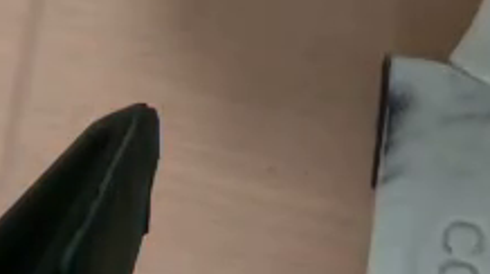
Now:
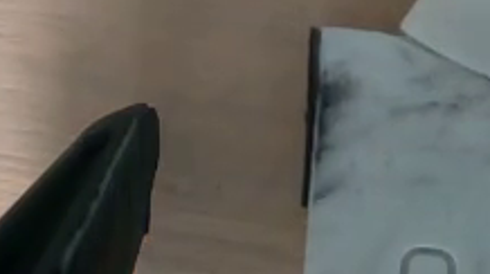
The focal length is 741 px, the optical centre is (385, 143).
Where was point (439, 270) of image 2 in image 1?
[471, 239]
